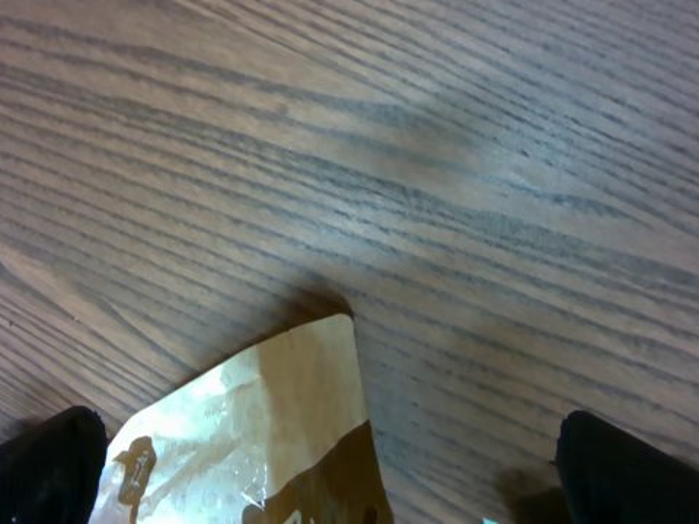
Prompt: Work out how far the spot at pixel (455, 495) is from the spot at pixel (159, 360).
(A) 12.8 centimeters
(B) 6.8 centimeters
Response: A

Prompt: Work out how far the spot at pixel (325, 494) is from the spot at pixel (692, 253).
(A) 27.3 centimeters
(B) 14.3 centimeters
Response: B

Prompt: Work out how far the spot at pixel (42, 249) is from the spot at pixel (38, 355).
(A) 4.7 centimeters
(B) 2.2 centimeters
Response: A

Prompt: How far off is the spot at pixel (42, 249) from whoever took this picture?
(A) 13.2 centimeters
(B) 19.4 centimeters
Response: B

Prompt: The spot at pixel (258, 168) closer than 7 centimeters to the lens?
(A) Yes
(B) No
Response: B

